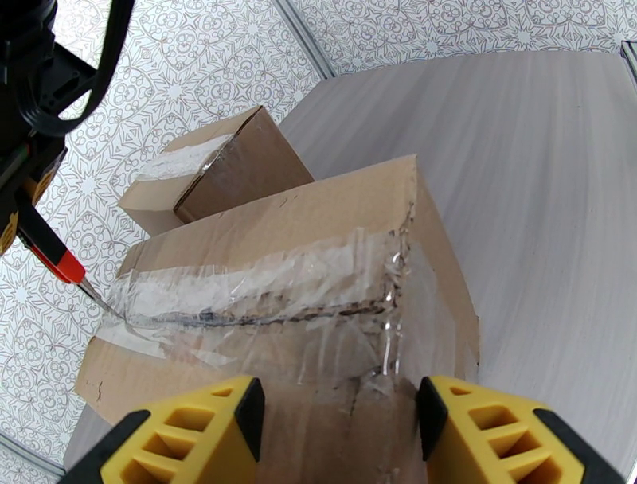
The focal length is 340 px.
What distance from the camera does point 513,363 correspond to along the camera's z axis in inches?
7.74

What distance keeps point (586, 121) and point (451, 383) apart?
375 millimetres

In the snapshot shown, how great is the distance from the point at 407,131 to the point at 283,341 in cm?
39.4

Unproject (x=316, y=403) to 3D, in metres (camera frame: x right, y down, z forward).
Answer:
(-0.006, 0.050, 0.088)

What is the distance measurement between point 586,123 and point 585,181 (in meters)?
0.10

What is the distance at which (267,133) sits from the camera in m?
0.30

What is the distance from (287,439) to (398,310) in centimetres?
5.2

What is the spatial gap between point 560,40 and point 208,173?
629mm

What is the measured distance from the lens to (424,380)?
89 millimetres

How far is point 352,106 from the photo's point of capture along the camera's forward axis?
1.914ft

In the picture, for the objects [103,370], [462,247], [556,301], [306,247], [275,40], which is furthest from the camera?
[275,40]

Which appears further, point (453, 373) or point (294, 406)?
point (453, 373)

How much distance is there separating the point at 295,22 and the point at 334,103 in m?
0.29

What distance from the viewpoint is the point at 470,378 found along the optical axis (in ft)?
0.56

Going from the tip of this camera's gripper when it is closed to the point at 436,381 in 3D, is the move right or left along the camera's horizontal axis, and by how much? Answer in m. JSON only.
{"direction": "right", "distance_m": 0.025}

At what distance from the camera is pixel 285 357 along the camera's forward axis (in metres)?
0.10

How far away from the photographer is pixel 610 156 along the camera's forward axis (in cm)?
24.7

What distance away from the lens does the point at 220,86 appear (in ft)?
2.05

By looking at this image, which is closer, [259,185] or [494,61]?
[259,185]

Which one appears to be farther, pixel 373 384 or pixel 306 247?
pixel 306 247

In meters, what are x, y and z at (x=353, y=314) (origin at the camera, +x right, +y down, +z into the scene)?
(0.005, 0.025, 0.101)

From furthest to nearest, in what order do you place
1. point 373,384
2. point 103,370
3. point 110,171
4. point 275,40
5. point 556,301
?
1. point 275,40
2. point 110,171
3. point 556,301
4. point 103,370
5. point 373,384

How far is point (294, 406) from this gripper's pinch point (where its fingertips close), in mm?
16

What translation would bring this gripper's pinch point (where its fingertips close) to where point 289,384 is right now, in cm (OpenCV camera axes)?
(-1.8, 0.0, 0.6)

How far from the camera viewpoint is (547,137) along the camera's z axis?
0.31 meters

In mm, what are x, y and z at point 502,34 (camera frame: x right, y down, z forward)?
(319, -380, 500)

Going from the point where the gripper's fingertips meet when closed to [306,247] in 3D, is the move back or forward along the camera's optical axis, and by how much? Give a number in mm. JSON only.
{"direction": "forward", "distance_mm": 40}
